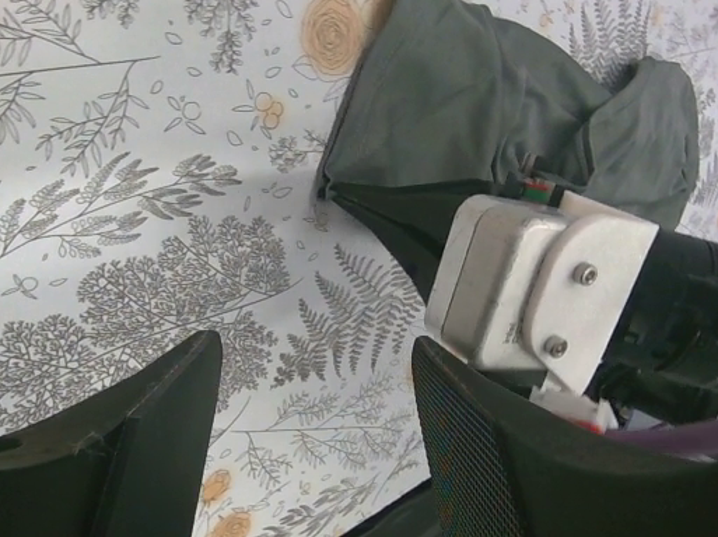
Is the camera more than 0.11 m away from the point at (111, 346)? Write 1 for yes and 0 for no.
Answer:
1
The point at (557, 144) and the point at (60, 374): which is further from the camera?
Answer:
the point at (557, 144)
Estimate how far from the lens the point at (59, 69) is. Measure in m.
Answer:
~0.192 m
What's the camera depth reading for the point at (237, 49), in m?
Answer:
~0.238 m
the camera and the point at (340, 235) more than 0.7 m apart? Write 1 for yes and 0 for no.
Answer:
0
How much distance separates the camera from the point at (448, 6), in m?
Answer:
~0.303 m
